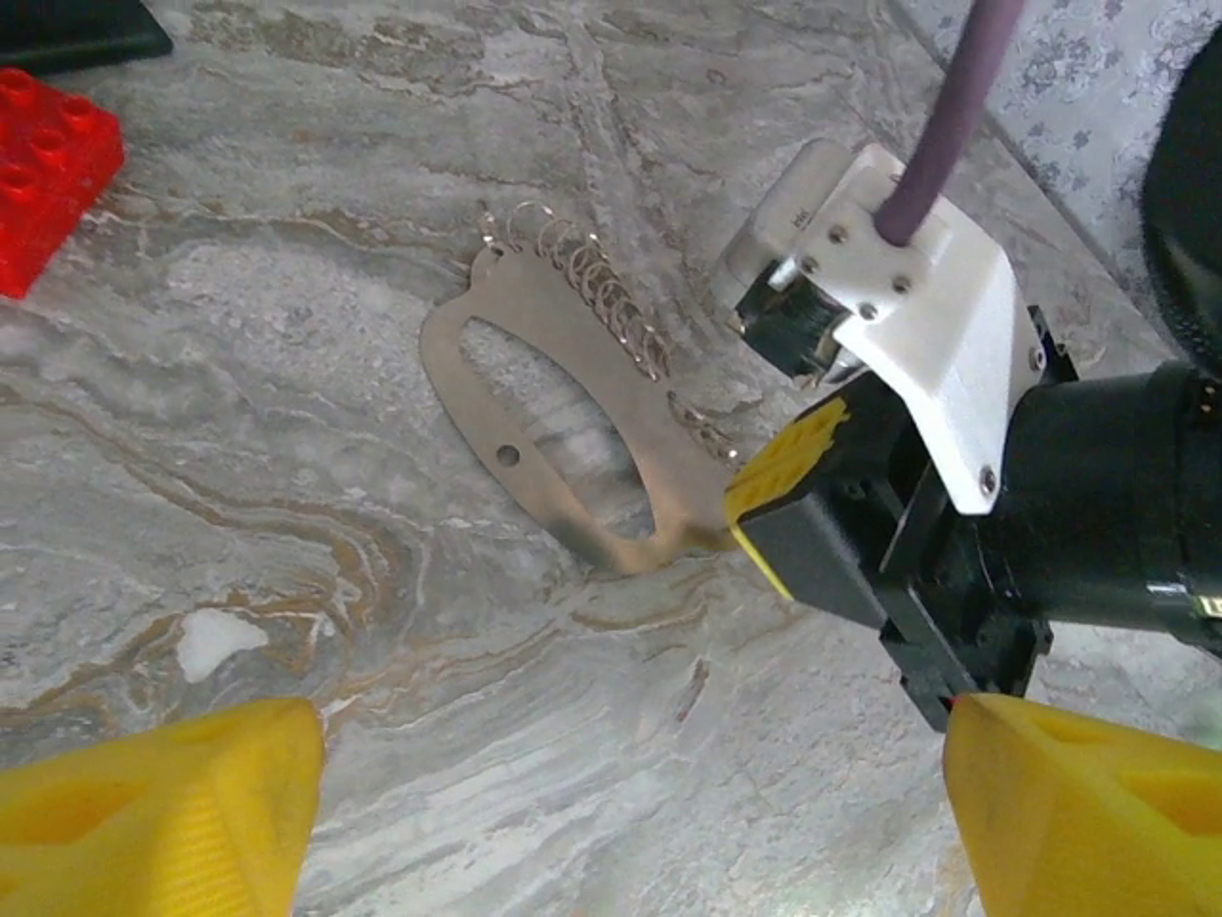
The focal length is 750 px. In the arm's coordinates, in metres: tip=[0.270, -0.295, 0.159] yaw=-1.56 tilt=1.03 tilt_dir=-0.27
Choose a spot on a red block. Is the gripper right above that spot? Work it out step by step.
Red block: at (62, 144)
Spot straight below the gripper: (414, 816)
Gap right in the picture ≈ -0.133 m
Gap up in the picture ≈ 0.171 m
Picture right, in the arm's axes = (cos(yaw), sin(yaw)) = (cos(-1.56), sin(-1.56)) = (0.011, -1.000)
Picture up, in the arm's axes = (-sin(yaw), cos(yaw)) = (1.000, 0.011)
Move = gap right × picture right + gap up × picture up = -0.133 × (0.011, -1.000) + 0.171 × (1.000, 0.011) = (0.170, 0.135) m
Target = tip + move = (0.270, -0.295) + (0.170, 0.135) = (0.440, -0.160) m
Distance to move = √(0.170² + 0.135²) = 0.217 m
Lined up (within 0.02 m)? 0.217 ≥ 0.02, so no
